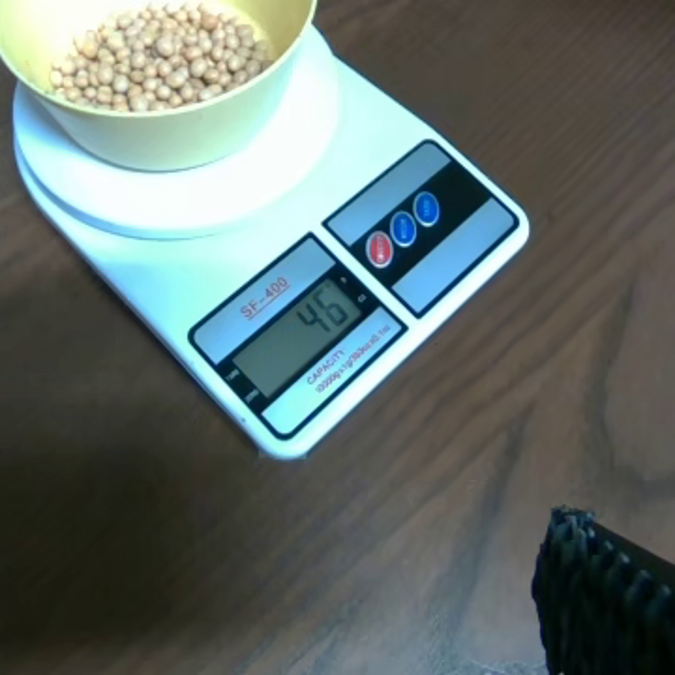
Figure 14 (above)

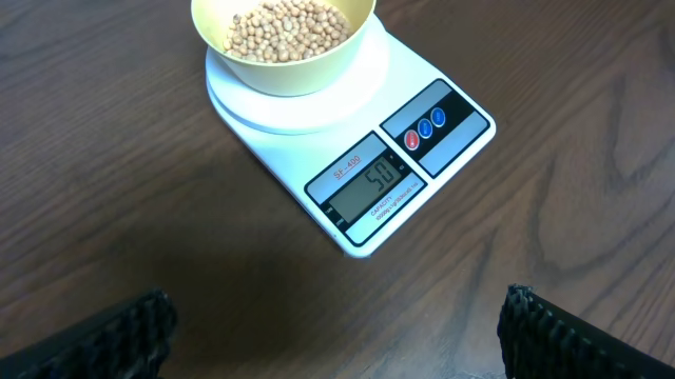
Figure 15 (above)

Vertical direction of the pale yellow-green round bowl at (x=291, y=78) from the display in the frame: up
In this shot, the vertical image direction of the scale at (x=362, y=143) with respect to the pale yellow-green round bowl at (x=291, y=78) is down.
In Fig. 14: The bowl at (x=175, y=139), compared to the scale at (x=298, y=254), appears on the left side in the image.
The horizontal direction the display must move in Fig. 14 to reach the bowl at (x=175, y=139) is left.
